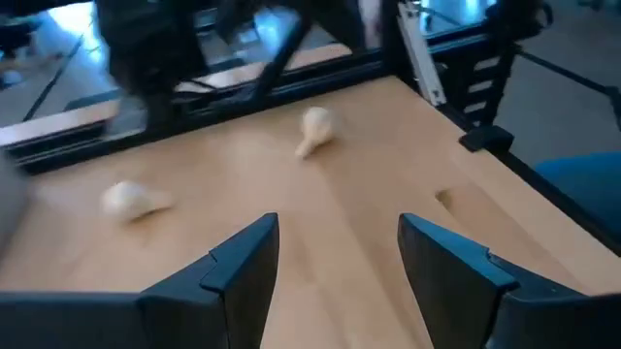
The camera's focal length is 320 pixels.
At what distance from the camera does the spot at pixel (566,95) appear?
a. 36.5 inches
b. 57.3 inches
b. 57.3 inches
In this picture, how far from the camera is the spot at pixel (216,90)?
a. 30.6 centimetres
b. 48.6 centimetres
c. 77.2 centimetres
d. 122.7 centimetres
b. 48.6 centimetres
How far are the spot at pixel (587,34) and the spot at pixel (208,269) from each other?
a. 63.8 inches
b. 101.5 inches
b. 101.5 inches
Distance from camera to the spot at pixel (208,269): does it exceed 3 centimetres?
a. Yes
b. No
a. Yes
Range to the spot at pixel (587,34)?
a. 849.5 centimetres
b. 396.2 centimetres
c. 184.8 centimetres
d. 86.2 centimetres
c. 184.8 centimetres
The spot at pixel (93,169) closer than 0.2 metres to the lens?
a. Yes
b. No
b. No
